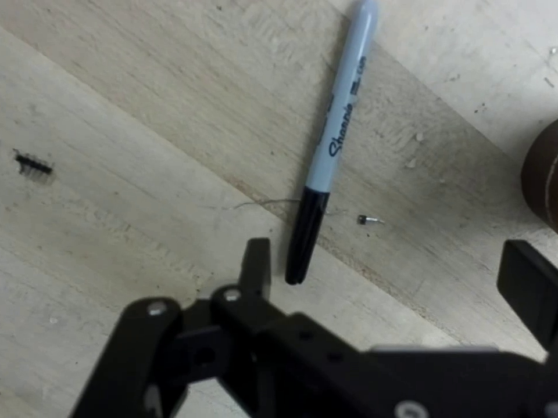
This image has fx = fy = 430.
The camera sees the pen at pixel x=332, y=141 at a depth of 192 mm.
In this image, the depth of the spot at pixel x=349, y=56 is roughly 184 mm.
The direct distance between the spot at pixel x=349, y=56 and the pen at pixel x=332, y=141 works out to 37 mm.
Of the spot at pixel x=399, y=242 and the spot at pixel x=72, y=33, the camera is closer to the spot at pixel x=72, y=33.
